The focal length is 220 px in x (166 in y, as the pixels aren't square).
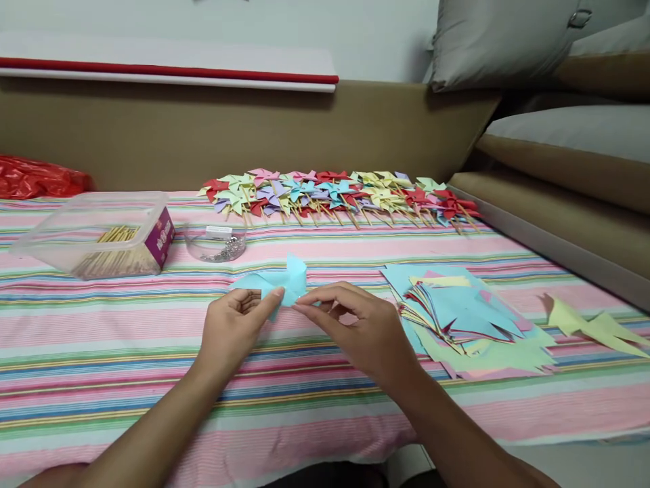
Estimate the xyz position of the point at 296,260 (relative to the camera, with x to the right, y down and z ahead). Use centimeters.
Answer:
(-3.9, 2.8, 27.7)

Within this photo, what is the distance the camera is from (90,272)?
290mm

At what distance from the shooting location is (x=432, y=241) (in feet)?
1.815

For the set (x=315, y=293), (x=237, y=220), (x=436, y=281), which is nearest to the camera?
(x=315, y=293)

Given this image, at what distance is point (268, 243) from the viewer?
0.448 metres

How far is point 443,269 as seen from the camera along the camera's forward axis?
0.480 metres

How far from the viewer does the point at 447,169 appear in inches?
32.69

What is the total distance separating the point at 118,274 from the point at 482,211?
2.793 ft

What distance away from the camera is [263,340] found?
0.942 feet

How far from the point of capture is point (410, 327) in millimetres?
350

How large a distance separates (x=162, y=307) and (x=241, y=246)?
0.206 m

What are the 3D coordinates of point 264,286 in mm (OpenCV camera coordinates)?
(-73, 67, 249)

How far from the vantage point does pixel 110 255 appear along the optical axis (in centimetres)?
32.3

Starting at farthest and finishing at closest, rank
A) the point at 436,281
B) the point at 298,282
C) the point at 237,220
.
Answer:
the point at 237,220
the point at 436,281
the point at 298,282

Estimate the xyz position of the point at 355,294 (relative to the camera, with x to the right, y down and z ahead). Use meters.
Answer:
(0.027, 0.062, 0.214)

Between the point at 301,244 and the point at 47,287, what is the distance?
17.78 inches

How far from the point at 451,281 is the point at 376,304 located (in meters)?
0.293

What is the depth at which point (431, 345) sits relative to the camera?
328mm

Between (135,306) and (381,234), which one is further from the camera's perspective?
(381,234)

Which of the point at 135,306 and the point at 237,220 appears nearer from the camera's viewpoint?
the point at 135,306

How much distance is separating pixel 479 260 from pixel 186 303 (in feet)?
1.917

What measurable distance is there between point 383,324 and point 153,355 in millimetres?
278
